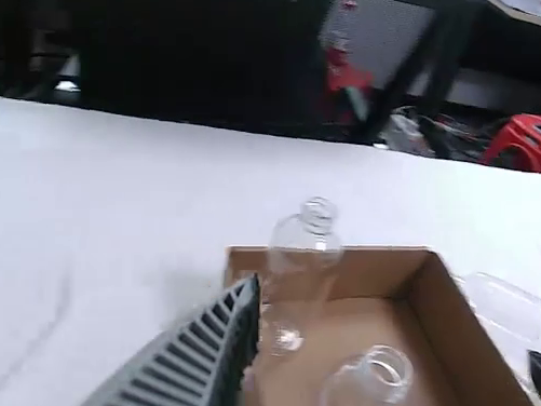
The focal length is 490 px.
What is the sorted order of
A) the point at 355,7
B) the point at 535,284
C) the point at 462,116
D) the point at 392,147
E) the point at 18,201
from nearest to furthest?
the point at 18,201 → the point at 535,284 → the point at 355,7 → the point at 392,147 → the point at 462,116

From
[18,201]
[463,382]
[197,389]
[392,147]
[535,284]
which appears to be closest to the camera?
[197,389]

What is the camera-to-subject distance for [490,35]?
1.96m

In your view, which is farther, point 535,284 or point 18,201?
point 535,284

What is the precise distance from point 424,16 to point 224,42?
23.6cm

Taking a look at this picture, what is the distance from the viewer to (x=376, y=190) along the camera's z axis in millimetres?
484

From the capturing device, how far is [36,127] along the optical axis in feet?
1.43

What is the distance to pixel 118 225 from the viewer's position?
372 millimetres

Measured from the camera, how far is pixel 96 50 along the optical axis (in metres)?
0.61

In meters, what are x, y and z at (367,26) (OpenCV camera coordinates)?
(0.113, -0.205, 0.556)

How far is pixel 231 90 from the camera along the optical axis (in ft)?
2.09

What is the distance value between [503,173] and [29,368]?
52.6cm

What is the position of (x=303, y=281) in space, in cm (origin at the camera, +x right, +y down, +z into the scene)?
(1.9, 4.4, 27.4)

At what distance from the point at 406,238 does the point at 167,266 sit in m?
0.21

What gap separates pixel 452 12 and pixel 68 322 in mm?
497

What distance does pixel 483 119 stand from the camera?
2334 mm

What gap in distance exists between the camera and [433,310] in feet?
1.12

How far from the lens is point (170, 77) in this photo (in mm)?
622

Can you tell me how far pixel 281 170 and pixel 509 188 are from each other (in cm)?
27.8

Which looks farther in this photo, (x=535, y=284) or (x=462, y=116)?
(x=462, y=116)

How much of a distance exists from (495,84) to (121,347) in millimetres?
2317

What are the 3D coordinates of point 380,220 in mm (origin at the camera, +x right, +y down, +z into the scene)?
(103, 17, 450)

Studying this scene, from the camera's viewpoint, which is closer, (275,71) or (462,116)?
(275,71)
